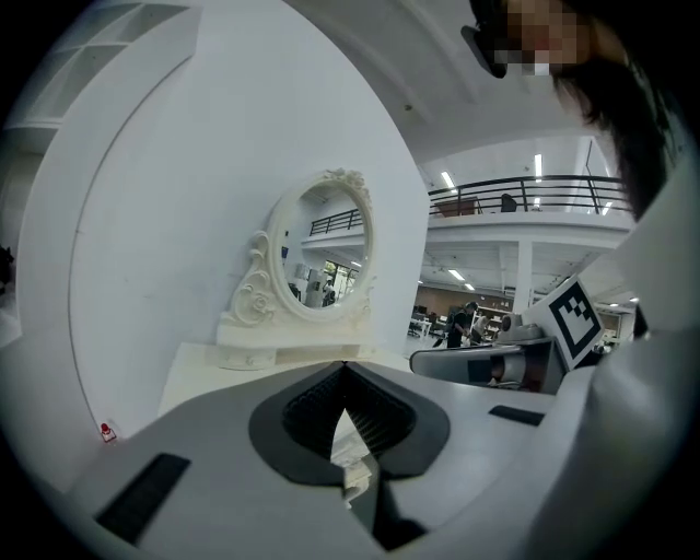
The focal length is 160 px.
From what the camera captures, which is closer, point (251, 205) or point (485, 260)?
point (251, 205)

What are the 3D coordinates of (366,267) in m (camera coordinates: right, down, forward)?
(0.096, -0.062, 0.831)

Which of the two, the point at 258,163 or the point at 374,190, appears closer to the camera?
the point at 258,163

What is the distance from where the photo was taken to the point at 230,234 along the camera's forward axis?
0.481 meters

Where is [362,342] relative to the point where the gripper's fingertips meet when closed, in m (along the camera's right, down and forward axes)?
(0.057, 0.231, 0.599)

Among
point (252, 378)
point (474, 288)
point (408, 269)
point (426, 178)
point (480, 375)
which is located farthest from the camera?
point (474, 288)

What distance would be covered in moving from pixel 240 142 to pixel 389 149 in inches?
36.79

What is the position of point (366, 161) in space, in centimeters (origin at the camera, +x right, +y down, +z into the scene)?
(10.7, -67.3, 81.6)

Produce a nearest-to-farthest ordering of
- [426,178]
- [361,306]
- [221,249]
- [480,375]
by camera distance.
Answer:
[480,375], [221,249], [361,306], [426,178]

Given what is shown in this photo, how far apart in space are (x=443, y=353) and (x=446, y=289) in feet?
22.851

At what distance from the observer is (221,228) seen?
0.460m

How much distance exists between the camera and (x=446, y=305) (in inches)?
233.12

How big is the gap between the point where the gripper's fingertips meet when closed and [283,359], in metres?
0.523

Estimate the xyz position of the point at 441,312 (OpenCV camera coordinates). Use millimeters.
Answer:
(3683, 1295, 5944)

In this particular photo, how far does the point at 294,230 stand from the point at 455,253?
4265mm

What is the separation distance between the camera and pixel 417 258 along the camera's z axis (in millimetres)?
1235

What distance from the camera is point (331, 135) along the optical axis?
660 millimetres

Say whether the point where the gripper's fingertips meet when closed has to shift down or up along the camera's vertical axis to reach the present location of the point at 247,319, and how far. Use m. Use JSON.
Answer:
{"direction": "down", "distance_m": 0.083}

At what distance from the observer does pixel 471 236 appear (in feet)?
8.709

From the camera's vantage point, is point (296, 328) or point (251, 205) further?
point (296, 328)

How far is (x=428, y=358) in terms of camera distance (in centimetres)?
13.8

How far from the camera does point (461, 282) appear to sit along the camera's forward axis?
5.475 meters

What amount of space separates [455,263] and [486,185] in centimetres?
232.8

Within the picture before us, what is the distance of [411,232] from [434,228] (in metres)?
2.668

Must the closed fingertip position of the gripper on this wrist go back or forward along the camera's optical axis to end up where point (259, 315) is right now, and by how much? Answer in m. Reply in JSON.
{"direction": "forward", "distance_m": 0.413}

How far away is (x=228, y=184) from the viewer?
447mm

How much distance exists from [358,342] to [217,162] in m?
0.886
